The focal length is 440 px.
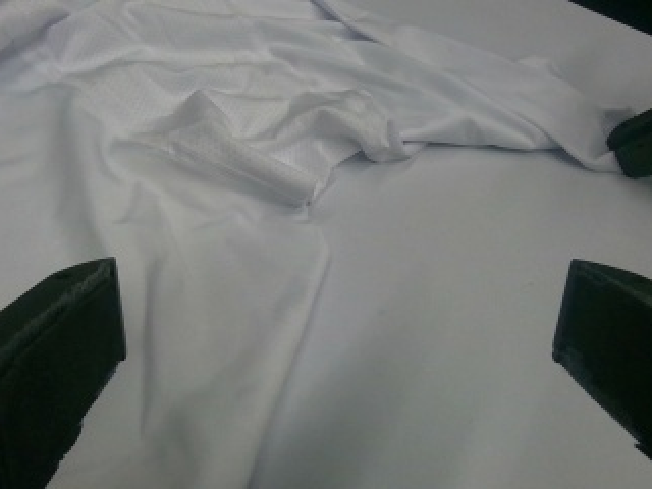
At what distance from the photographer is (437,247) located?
0.196 metres

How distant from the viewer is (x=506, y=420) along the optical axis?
0.501ft

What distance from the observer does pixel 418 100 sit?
0.271m

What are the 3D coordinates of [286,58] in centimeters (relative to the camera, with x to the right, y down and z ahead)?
(-2.4, -11.2, 26.3)

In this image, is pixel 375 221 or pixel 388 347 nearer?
pixel 388 347

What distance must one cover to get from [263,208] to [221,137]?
4.4cm

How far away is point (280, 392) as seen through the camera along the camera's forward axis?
139mm

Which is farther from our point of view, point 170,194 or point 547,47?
point 547,47

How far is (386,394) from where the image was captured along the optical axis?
0.148m

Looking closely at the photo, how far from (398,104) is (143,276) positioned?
0.587ft

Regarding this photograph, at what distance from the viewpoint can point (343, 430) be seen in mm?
137

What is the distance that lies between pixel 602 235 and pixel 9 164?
0.273 m

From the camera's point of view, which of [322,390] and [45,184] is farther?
[45,184]

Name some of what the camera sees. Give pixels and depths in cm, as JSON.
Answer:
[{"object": "shorts", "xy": [235, 306], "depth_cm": 15.3}]

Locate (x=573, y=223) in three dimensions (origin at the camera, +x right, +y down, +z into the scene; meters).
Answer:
(0.125, -0.011, 0.230)

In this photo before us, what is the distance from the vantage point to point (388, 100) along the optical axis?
26.3 cm

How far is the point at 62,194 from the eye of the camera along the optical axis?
16.5 cm

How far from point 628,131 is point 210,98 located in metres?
0.240
